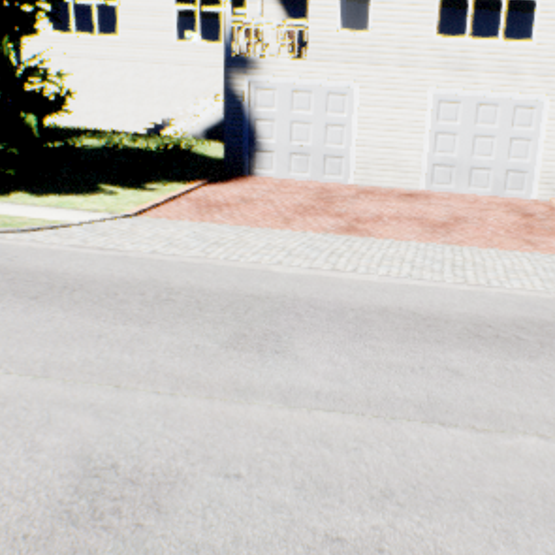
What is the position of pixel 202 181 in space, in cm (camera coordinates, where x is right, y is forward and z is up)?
(-195, 1754, 271)

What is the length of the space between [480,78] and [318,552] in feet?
52.7

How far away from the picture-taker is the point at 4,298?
25.5ft

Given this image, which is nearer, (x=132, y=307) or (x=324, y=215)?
(x=132, y=307)

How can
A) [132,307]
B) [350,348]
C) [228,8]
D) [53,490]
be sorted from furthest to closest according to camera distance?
[228,8]
[132,307]
[350,348]
[53,490]

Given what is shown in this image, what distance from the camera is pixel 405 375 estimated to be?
221 inches

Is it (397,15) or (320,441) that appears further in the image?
(397,15)

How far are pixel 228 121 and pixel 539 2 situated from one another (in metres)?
9.61

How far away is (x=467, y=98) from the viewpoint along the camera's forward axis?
16.8m

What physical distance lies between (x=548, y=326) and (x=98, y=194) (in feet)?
38.8

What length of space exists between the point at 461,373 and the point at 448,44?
13655 mm

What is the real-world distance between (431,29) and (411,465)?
15443 millimetres

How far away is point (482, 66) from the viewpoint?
16424 mm

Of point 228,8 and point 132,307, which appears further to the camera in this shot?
point 228,8

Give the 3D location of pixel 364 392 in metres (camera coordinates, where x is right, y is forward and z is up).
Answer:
(0.79, 5.27, -1.01)

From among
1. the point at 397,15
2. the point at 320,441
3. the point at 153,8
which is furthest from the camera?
the point at 153,8

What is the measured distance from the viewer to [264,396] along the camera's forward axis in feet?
17.1

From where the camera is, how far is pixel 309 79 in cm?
1790

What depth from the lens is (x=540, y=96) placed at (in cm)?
1614

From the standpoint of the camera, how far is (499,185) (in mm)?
17076

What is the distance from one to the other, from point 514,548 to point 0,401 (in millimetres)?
3970

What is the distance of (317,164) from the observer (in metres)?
18.5

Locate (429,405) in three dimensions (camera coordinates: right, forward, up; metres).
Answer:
(1.32, 5.01, -1.09)
